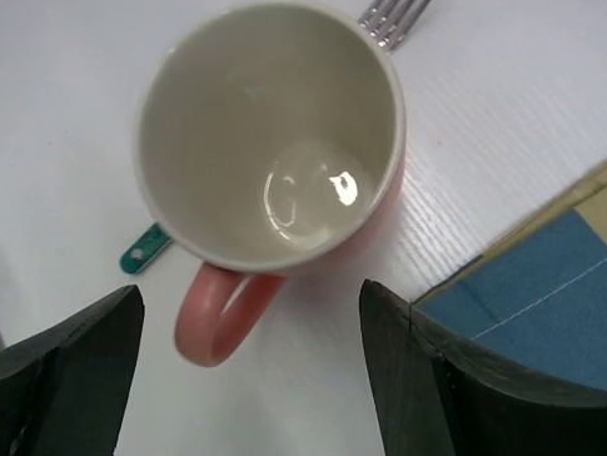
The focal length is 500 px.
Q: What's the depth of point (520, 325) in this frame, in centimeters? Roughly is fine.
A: 21
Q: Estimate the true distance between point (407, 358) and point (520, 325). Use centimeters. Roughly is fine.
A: 13
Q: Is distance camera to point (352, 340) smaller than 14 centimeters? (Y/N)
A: N
